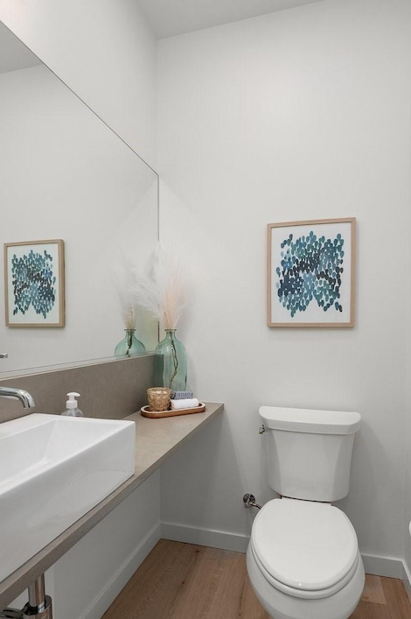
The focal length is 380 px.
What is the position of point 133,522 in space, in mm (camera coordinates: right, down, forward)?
(-331, 983, 1702)

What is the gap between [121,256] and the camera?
5.67ft

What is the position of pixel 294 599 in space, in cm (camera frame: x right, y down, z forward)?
(24, 80, 98)

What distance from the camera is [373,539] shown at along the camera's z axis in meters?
1.63

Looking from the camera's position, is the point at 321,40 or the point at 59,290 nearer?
the point at 59,290

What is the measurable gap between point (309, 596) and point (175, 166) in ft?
6.18

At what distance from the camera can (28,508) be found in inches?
25.3

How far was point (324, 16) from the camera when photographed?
180 centimetres

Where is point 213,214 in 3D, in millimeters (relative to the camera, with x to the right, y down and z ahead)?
(45, -464, 1924)

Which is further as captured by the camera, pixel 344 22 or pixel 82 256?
pixel 344 22

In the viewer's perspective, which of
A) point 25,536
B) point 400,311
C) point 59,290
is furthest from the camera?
point 400,311

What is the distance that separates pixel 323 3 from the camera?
1.80 m

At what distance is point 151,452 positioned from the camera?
3.91 ft

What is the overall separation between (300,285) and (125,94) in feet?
3.82

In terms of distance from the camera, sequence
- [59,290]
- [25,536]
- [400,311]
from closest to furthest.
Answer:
[25,536] → [59,290] → [400,311]

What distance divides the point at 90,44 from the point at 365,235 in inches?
53.1

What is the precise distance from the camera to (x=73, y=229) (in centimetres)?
145

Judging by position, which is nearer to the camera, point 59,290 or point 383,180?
point 59,290

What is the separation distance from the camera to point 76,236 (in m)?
1.47

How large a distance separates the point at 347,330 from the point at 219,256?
70cm

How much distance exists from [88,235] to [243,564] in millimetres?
1631

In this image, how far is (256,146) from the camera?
1869 millimetres

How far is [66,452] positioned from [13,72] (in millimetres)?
1115
